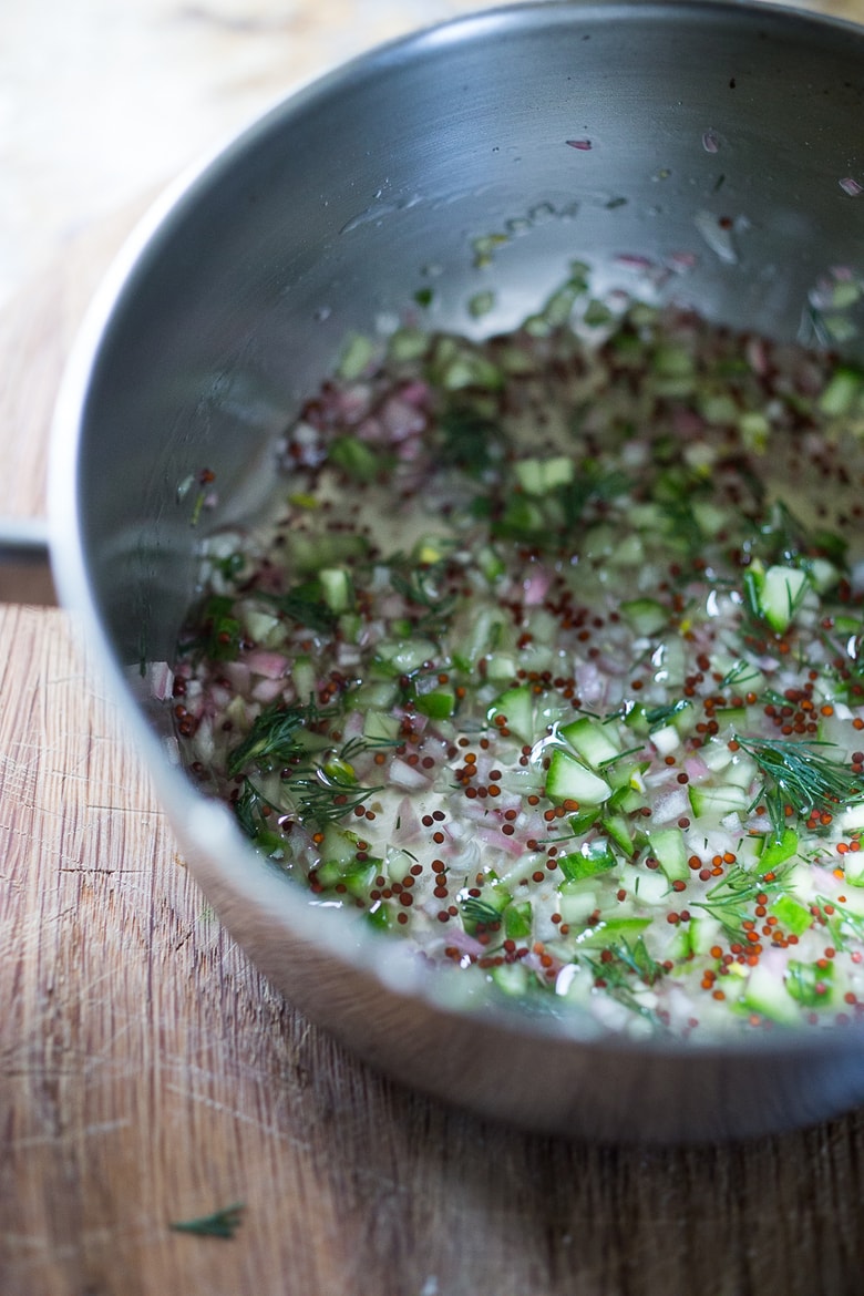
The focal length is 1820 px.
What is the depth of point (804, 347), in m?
0.339
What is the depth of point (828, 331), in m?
0.334
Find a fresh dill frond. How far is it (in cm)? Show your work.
Position in the image: (274, 737)
Opposite edges: (227, 771), (316, 706)
Span in the image = √((316 - 227)² + (771 - 706)²) = 110 px
Actual span ≈ 1.8 cm
Distance from the camera = focal length · actual span / span in the image = 1820 · 1.8 / 110 = 29.8 cm
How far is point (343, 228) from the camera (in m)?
0.307
